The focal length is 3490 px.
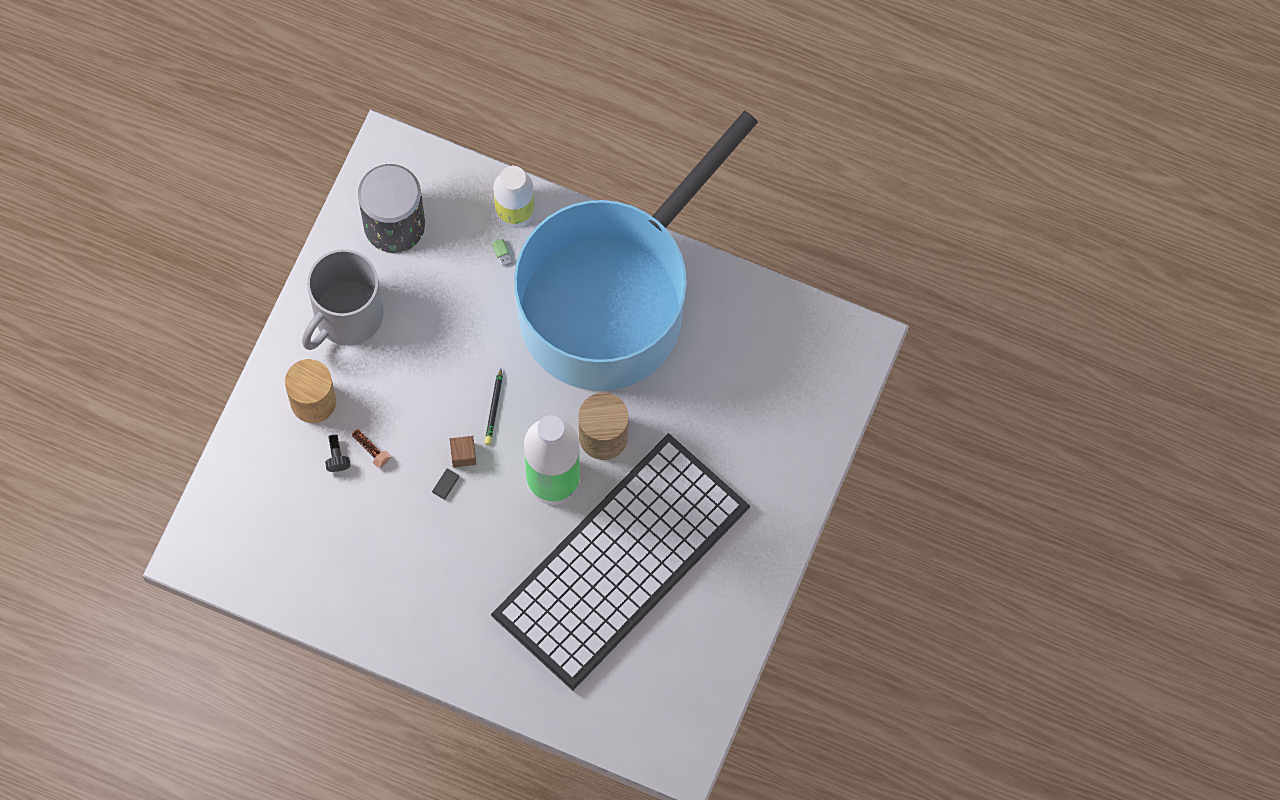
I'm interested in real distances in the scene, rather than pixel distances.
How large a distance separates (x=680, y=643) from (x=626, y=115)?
1.28 meters

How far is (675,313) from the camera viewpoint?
4.15 m

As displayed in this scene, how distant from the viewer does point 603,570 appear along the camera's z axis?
4036mm

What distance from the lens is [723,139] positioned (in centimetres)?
407.5

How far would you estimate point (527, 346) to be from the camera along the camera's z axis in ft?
13.54

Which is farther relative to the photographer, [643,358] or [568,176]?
[568,176]

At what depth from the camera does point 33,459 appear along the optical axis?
492.6 centimetres

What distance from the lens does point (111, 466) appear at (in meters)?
4.92

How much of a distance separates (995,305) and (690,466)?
106.1 cm

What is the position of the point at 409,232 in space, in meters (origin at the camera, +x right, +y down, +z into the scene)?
(-0.272, -0.198, 4.121)

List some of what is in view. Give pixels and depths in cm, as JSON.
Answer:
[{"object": "plug", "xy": [502, 252], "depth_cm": 416.3}, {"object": "keyboard", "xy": [620, 561], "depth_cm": 403.9}]

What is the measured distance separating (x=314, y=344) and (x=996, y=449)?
1236mm

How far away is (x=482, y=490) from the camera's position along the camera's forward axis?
408.2 centimetres

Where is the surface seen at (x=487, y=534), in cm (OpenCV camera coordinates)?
(-17.8, 15.7, 406.5)

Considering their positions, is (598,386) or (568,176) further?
(568,176)

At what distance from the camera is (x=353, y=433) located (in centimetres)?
408.9

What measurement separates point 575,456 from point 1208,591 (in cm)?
129.1
